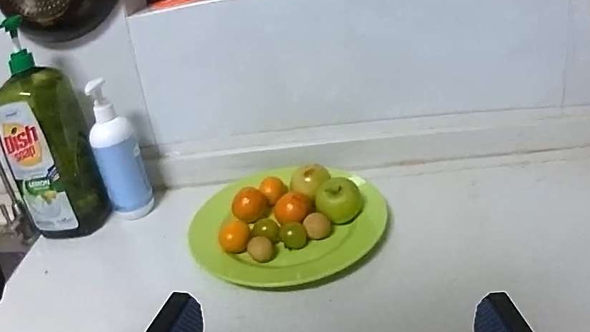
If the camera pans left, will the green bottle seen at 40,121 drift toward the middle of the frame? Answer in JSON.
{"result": "yes"}
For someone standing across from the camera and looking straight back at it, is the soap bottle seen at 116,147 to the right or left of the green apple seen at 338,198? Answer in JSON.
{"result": "right"}
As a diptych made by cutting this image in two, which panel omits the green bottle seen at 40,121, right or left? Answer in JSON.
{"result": "right"}
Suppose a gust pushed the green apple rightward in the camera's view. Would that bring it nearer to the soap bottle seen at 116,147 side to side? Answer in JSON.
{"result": "no"}
